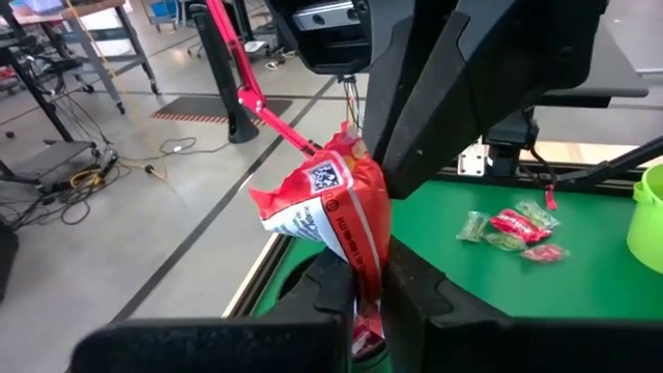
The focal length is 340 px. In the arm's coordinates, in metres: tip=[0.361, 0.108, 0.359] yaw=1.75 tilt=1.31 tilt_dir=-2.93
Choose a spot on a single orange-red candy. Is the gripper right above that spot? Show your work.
Single orange-red candy: at (334, 211)
Spot straight below the gripper: (365, 248)
Offset right in the image ≈ -0.006 m
Offset up in the image ≈ -0.018 m (measured parallel to the ground, though from here the point appears above the landing spot)
Image right, in the arm's axes = (cos(yaw), sin(yaw)) = (cos(1.75), sin(1.75)) = (-0.178, 0.984)
Image up, in the arm's axes = (-sin(yaw), cos(yaw)) = (-0.984, -0.178)
Move = offset right × image right + offset up × image up = -0.006 × (-0.178, 0.984) + (-0.018) × (-0.984, -0.178) = (0.019, -0.003) m
Goal = tip + move = (0.361, 0.108) + (0.019, -0.003) = (0.380, 0.105) m
Distance to move = √(0.019² + (-0.003)²) = 0.019 m
Lined up (within 0.02 m)? 0.019 < 0.02, so yes
